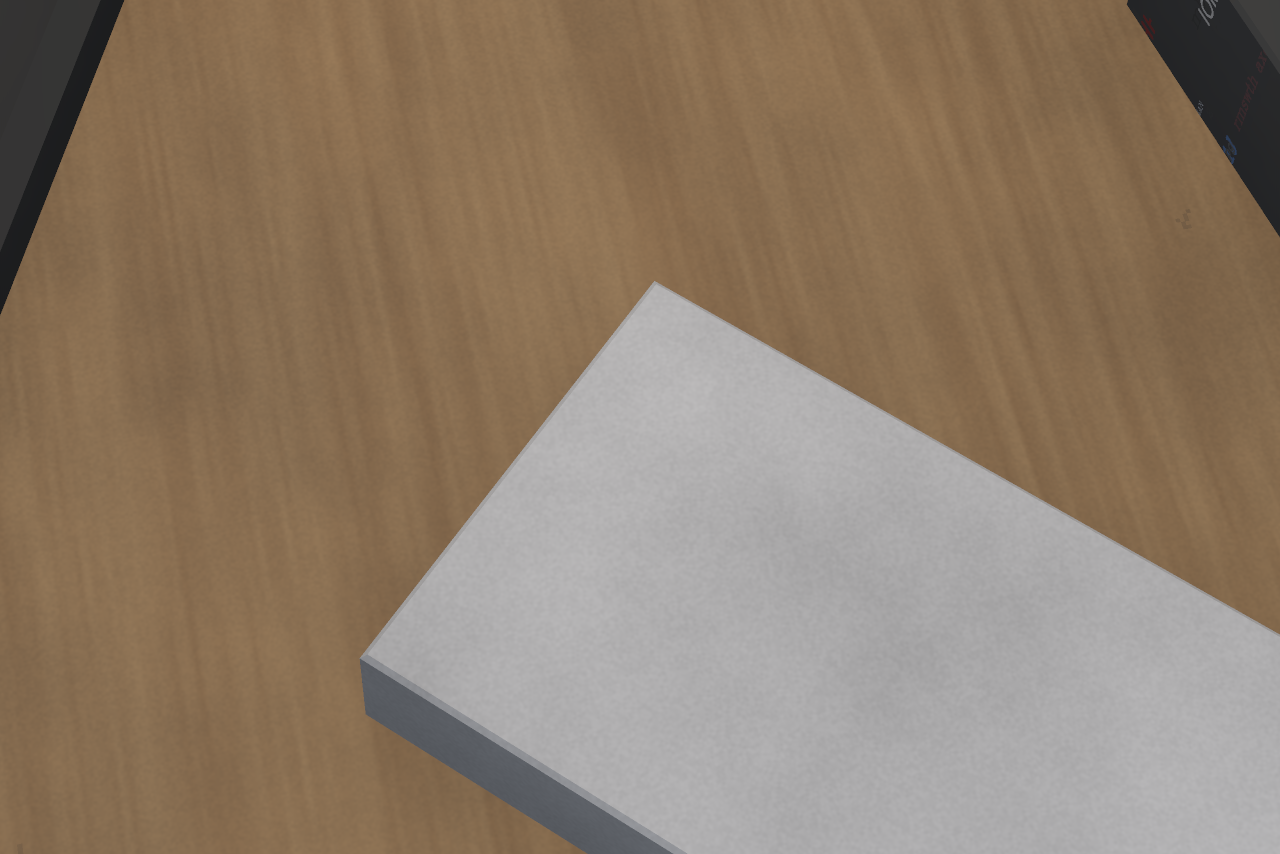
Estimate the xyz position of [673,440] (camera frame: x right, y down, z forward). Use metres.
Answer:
(0.005, 0.002, 0.413)

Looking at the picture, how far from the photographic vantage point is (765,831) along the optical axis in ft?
1.256

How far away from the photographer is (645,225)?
45.6 centimetres

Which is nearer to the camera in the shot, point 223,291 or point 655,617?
point 655,617

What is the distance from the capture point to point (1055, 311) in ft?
1.480

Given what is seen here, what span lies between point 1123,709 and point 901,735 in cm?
3.2

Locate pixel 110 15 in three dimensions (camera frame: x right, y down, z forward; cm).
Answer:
(-8.8, -6.8, 46.9)

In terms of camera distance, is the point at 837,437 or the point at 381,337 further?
the point at 381,337

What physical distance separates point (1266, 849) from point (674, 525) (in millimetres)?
94

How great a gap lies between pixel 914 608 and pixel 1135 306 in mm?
79

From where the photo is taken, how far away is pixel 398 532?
427 mm

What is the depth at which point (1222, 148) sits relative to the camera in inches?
18.39

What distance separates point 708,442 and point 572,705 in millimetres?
46

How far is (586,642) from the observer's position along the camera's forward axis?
39.6cm

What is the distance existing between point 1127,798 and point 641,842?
0.067 meters

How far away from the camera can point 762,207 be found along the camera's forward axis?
45.9cm

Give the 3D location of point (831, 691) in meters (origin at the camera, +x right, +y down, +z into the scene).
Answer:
(0.027, 0.037, 0.394)

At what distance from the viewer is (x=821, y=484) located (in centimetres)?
41.0

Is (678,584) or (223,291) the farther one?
(223,291)

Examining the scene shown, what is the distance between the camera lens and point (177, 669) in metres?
0.414

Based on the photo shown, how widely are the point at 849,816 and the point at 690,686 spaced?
29 millimetres
